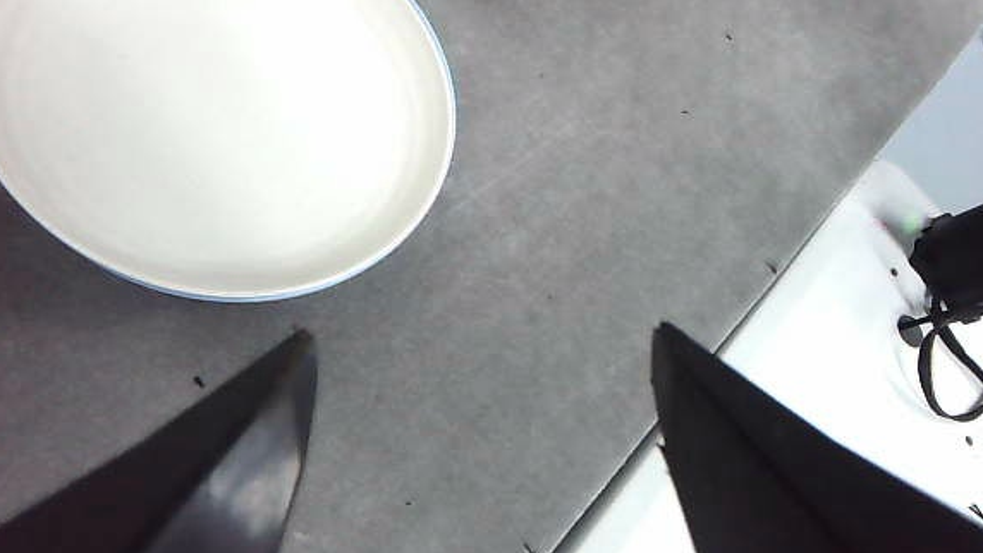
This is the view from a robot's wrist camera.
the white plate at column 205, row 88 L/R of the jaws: left
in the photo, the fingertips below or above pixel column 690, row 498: above
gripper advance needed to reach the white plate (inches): 10
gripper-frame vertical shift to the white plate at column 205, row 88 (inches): down: 1
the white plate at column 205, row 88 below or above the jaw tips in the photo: above
